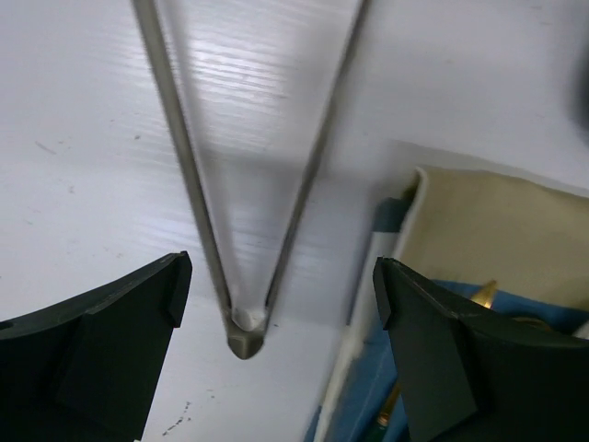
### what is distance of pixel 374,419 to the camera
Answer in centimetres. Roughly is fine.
24

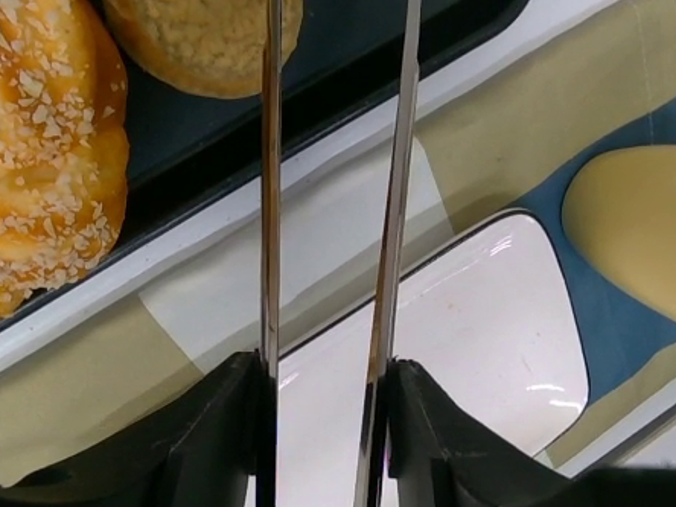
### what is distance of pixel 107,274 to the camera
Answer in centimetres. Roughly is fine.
25

